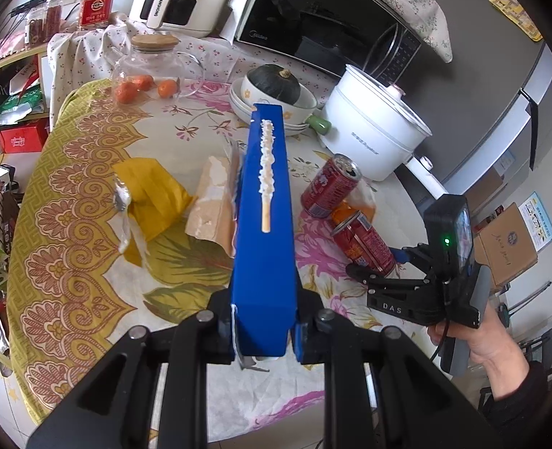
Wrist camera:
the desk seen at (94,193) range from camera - 0.190 meters
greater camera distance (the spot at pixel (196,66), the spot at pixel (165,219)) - the spot at pixel (196,66)
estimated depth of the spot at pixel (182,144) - 0.288 meters
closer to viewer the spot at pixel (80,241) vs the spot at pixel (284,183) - the spot at pixel (284,183)
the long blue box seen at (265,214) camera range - 0.100 meters
